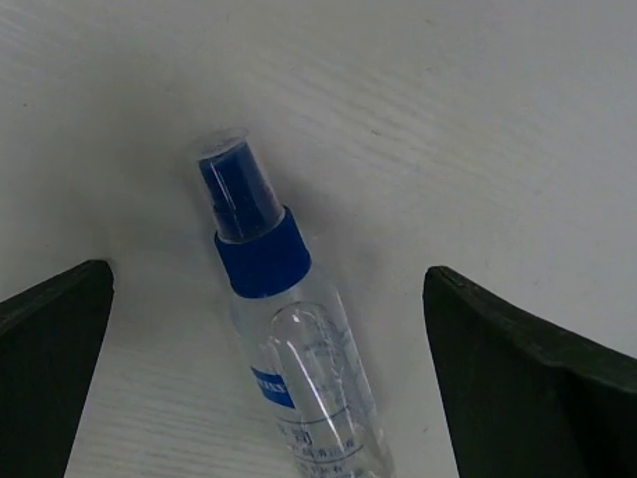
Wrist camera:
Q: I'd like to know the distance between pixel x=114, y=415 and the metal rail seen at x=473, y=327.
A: I can't tell, because I don't see any metal rail.
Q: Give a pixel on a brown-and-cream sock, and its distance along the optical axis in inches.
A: This photo doesn't show any brown-and-cream sock.
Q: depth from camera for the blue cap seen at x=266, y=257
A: The estimated depth of the blue cap seen at x=266, y=257 from the camera is 5.5in.
